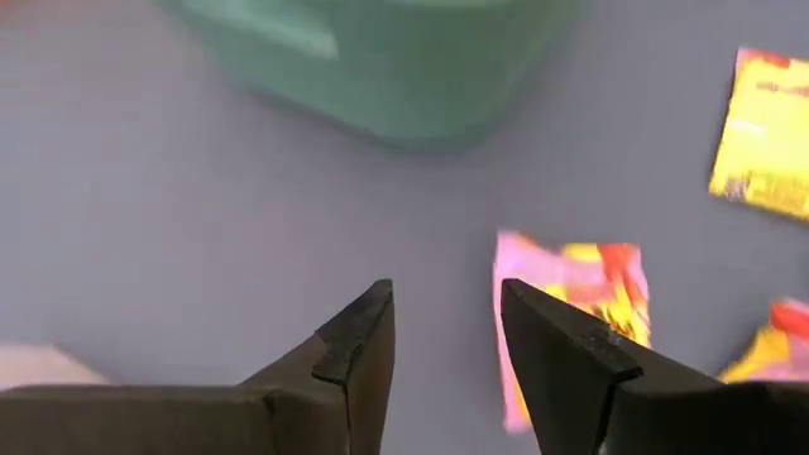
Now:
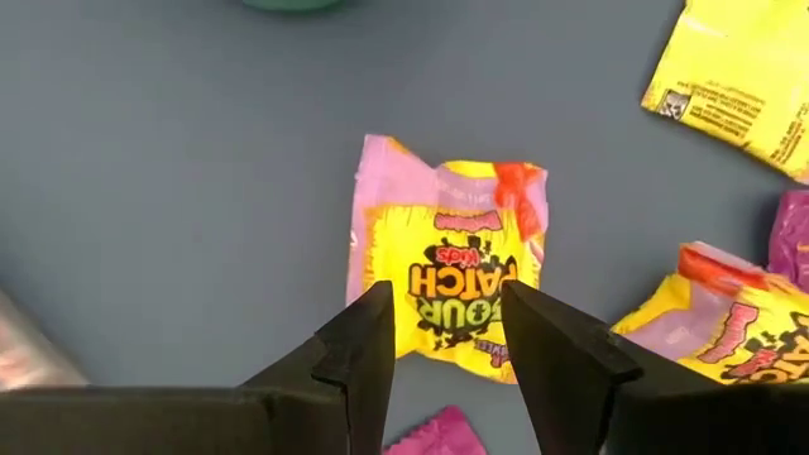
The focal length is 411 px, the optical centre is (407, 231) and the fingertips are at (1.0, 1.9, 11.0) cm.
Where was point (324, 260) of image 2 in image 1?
[471, 332]
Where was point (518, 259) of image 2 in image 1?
[633, 324]
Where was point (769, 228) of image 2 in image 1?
out of view
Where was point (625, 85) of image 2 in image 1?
[691, 176]
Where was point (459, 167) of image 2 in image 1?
[573, 250]
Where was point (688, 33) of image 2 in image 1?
[735, 132]
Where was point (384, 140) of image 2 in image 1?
[512, 234]
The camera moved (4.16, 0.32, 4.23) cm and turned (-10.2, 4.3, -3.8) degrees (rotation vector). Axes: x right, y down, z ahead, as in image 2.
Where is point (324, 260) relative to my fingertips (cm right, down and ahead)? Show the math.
In image 1: (471, 332)
Lens distortion: small
With the camera's turn undone = (471, 332) rotated by (10.2, -4.3, 3.8) degrees = (434, 259)
Disparity in x = 434 − 324 = 110 px
Pixels from centre = 434 − 407 = 27 px
Depth = (focal length × move right − pixels from centre × move ahead) / disparity = (411 × 4.16 − 27 × 4.23) / 110 = (1709.76 − 114.21) / 110 = 1595.55 / 110 = 14.5 cm
Right of the camera = (x − centre x) × depth / focal length = (324 − 407) × 14.5 / 411 = -2.9 cm
Down from the camera = (y − centre y) × depth / focal length = (260 − 231) × 14.5 / 411 = 1.0 cm
Offset = (right, down, depth) − fingertips = (-2.9, 1.0, 14.5) − (1.0, 1.9, 11.0) = (-3.9, -0.9, 3.5) cm
Between the fingers? no
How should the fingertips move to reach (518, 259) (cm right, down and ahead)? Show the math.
In image 1: (633, 324)
Lens distortion: small
With the camera's turn undone = (633, 324) rotated by (10.2, -4.3, 3.8) degrees = (585, 260)
Disparity in x = 585 − 518 = 67 px
Pixels from centre = 585 − 407 = 178 px
Depth = (focal length × move right − pixels from centre × move ahead) / disparity = (411 × 4.16 − 178 × 4.23) / 67 = (1709.76 − 752.94) / 67 = 956.82 / 67 = 14.3 cm
Right of the camera = (x − centre x) × depth / focal length = (518 − 407) × 14.3 / 411 = 3.9 cm
Down from the camera = (y − centre y) × depth / focal length = (259 − 231) × 14.3 / 411 = 1.0 cm
Offset = (right, down, depth) − fingertips = (3.9, 1.0, 14.3) − (1.0, 1.9, 11.0) = (2.9, -0.9, 3.3) cm
Between the fingers? no
